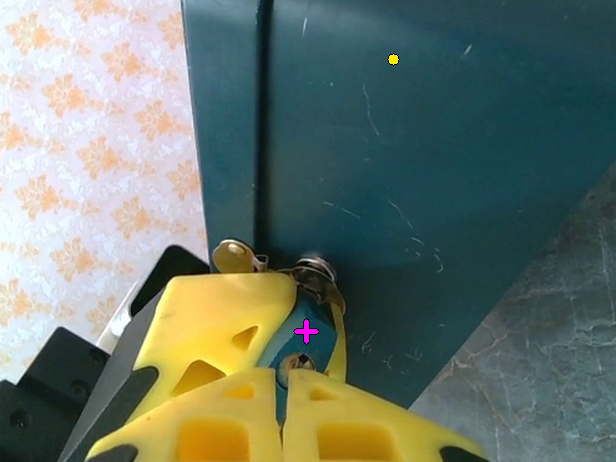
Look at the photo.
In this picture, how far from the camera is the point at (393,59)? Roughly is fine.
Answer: Roughly 71 mm.
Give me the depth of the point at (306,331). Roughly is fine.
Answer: Roughly 105 mm.
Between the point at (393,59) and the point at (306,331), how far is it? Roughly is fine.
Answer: Roughly 59 mm.
